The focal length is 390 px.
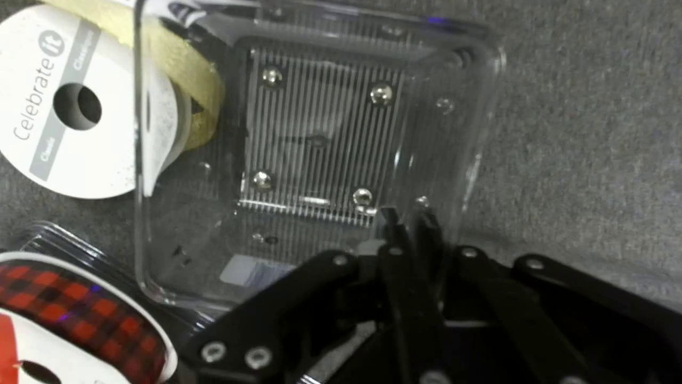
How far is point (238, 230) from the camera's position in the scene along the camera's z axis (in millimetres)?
211

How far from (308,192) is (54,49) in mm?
125

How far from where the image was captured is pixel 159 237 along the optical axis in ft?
0.688

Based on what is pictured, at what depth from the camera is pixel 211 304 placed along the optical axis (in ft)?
0.716

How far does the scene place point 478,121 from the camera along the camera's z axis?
190mm

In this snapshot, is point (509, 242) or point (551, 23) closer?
point (551, 23)

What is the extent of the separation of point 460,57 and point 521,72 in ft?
0.104

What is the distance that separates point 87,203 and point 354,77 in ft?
0.491

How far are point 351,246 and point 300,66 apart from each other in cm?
9.6

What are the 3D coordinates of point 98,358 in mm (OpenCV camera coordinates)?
(-96, 65, 155)

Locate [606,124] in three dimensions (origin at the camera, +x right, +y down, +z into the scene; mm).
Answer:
(132, -35, 194)

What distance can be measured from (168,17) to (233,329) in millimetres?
132

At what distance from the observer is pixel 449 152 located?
19.4 cm

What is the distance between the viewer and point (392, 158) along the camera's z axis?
197 mm

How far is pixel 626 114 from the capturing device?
0.193m

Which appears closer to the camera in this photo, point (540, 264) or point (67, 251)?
point (540, 264)

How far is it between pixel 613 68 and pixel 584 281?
0.422 ft

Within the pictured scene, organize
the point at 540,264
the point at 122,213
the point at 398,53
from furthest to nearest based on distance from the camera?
the point at 122,213, the point at 398,53, the point at 540,264

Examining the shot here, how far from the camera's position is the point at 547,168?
0.199m

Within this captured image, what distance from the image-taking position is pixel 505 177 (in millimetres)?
200

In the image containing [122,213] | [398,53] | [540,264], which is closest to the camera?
[540,264]

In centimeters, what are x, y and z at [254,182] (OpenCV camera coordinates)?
(-4.5, -0.6, 20.3)

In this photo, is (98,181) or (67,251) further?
(67,251)
